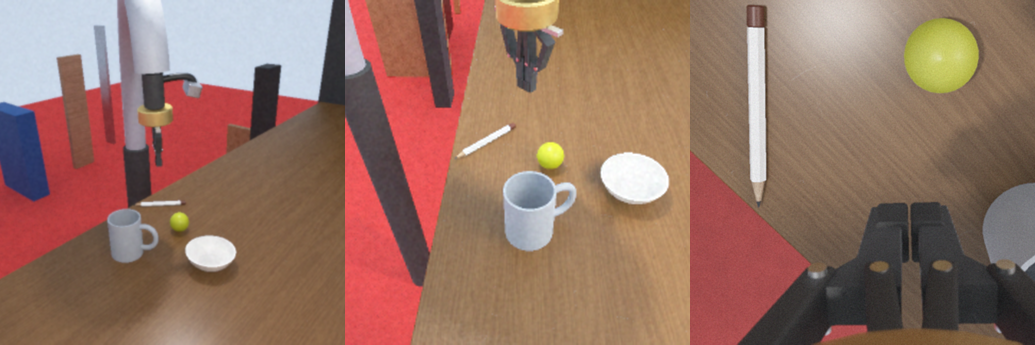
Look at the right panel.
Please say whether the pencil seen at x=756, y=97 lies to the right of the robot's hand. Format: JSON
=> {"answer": false}
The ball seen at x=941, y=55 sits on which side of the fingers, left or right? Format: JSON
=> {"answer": "right"}
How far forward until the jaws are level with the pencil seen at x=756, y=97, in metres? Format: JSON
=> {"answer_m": 0.153}
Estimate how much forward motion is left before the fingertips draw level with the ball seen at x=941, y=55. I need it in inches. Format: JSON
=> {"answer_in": 4.6}
